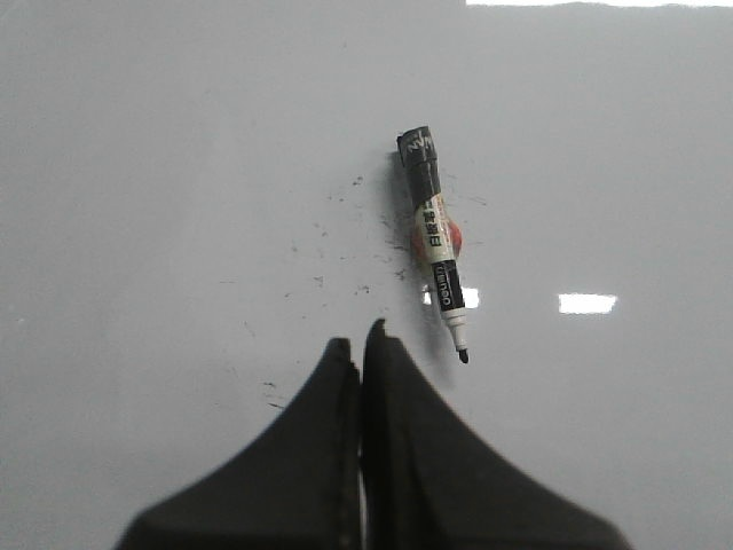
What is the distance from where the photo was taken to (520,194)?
13.86 inches

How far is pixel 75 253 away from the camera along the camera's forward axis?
36.0 centimetres

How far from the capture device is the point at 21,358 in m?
0.352

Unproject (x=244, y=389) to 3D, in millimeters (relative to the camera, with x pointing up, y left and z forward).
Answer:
(-85, 75, 343)

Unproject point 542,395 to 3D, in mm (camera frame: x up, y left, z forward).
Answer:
(-87, -103, 334)

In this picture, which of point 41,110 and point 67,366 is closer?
point 67,366

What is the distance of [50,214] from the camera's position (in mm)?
364

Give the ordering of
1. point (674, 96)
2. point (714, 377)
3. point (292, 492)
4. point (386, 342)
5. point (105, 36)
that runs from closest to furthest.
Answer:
point (292, 492) < point (386, 342) < point (714, 377) < point (674, 96) < point (105, 36)

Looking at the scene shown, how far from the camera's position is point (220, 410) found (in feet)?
1.121

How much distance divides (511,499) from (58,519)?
36.4 centimetres

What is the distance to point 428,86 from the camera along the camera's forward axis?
365 mm

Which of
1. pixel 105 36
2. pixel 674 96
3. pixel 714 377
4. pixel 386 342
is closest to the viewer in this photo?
pixel 386 342

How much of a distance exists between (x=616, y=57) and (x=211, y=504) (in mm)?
379

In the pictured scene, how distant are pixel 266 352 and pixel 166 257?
8.8cm

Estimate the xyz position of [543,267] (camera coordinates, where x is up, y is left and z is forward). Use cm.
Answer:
(-1.1, -10.8, 34.5)

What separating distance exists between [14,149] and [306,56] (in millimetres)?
201

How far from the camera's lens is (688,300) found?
0.337m

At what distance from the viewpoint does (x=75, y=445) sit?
34.3 centimetres

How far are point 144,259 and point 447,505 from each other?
332 mm

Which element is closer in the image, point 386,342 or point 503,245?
point 386,342

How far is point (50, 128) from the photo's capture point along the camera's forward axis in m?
0.373

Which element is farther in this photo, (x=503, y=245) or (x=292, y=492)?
(x=503, y=245)

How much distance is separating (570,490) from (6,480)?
33.6cm
